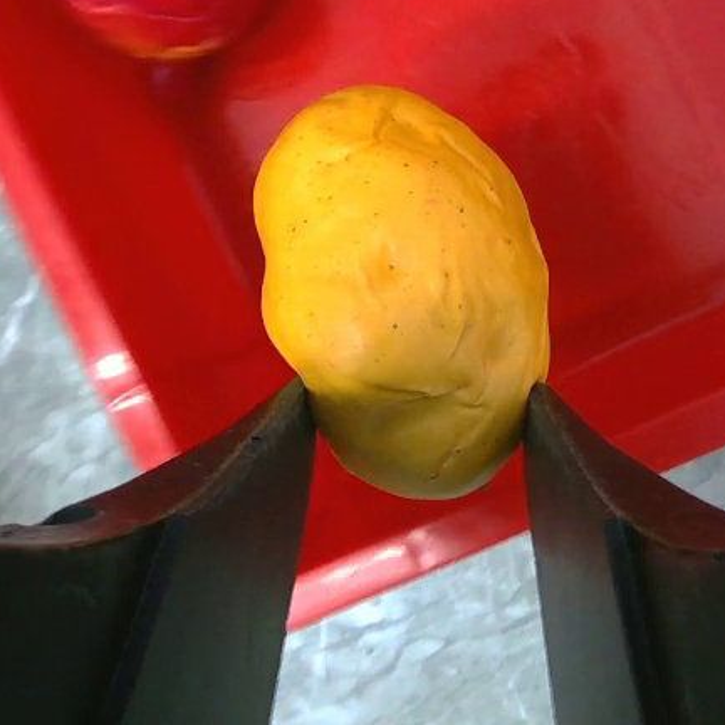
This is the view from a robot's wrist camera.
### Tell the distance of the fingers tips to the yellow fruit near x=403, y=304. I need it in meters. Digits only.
0.033

